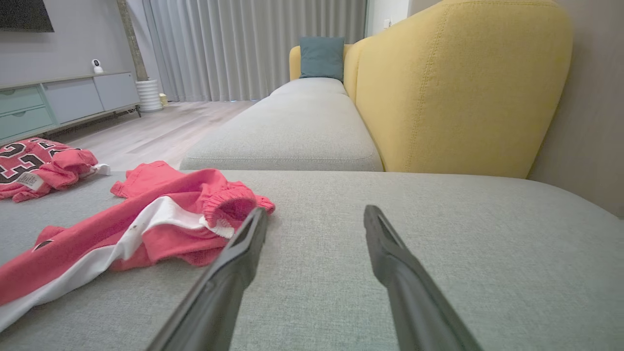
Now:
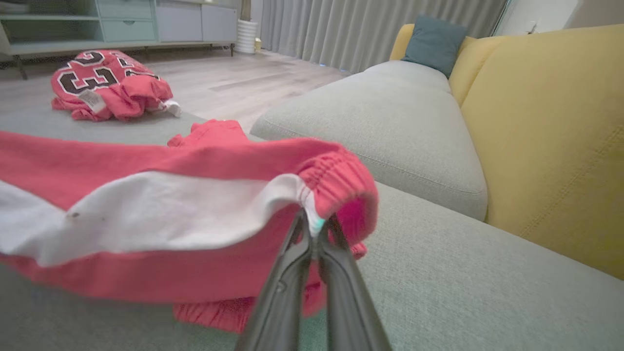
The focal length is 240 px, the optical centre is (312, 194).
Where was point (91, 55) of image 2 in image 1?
[12, 147]
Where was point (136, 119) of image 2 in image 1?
[73, 185]
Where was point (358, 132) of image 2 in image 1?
[269, 142]
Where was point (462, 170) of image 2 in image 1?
[354, 145]
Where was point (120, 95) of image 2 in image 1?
[53, 170]
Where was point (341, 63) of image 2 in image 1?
[250, 95]
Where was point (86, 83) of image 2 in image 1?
[14, 171]
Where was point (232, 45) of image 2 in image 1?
[137, 106]
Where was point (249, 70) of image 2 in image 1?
[162, 125]
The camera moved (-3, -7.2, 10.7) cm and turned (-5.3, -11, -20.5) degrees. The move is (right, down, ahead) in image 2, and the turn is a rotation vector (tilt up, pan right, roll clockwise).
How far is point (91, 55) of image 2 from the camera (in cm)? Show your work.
Same point in image 1: (12, 147)
Lens distortion: too large to triangulate
Depth by eye ≈ 39.2 cm
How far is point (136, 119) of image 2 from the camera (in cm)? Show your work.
Same point in image 1: (73, 185)
Lens distortion: too large to triangulate
Depth by eye ≈ 36.5 cm
